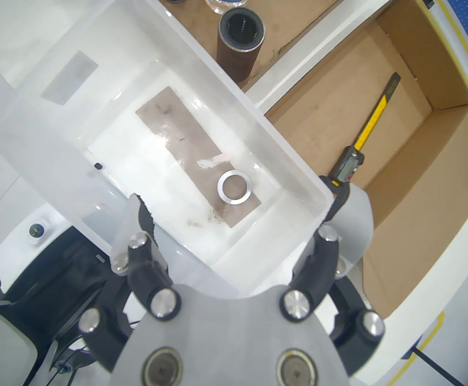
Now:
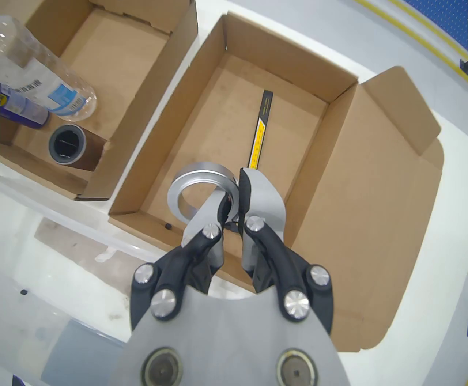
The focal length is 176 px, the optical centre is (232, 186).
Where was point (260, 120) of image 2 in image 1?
[384, 96]
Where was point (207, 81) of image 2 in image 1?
[354, 38]
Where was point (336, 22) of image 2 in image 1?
hidden
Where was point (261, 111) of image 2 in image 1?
[386, 89]
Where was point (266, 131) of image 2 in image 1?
[385, 109]
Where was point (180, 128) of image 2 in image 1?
[319, 69]
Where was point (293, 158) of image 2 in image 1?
[393, 143]
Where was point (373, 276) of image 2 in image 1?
[407, 263]
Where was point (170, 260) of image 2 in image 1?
on the gripper
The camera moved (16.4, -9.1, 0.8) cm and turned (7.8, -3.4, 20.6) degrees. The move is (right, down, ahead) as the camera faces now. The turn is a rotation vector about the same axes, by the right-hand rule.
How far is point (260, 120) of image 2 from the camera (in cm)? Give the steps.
In image 1: (384, 96)
Lens distortion: too large to triangulate
Depth by eye ≈ 28.0 cm
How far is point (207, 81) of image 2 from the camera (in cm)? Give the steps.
In image 1: (354, 38)
Lens distortion: too large to triangulate
Depth by eye ≈ 28.1 cm
